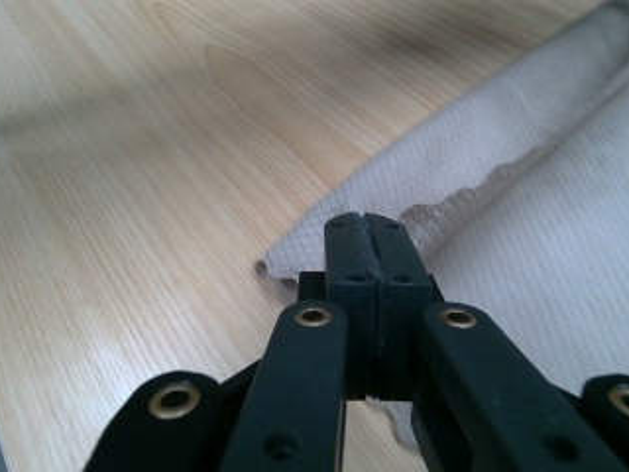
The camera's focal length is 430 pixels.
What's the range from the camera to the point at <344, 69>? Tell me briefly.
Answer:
Relative to the camera, the point at <344, 69> sits at a depth of 20.3 centimetres.
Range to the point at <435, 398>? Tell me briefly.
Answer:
Seen from the camera, the point at <435, 398> lies at a depth of 7.0 centimetres.
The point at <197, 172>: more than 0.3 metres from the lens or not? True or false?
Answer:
false
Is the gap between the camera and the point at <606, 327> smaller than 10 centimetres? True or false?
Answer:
false
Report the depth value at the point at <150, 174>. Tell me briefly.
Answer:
Seen from the camera, the point at <150, 174> lies at a depth of 17.6 centimetres.
